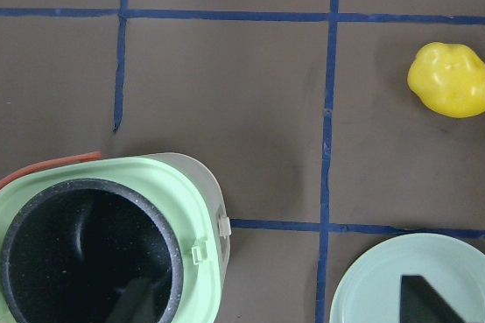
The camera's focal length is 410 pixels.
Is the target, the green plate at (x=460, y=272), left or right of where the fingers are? right
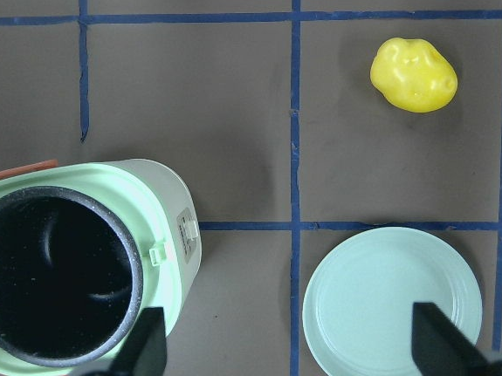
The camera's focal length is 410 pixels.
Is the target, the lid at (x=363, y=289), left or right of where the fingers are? right
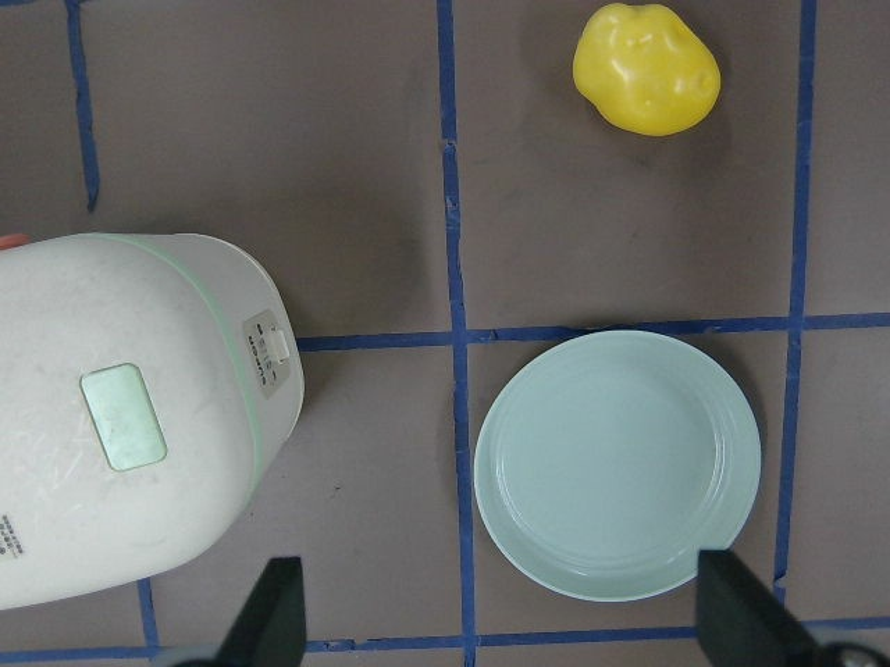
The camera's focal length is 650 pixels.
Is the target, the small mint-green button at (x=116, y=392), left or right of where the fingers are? left
